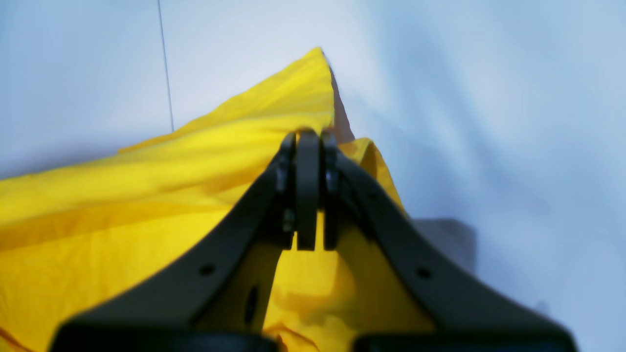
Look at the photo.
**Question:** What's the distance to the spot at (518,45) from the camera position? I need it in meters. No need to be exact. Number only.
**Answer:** 0.16

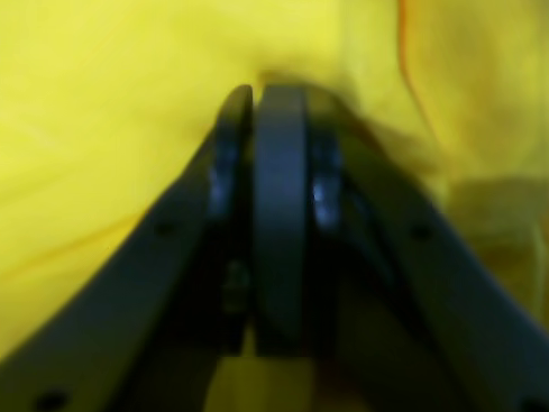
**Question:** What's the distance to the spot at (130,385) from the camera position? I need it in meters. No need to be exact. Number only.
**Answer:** 0.06

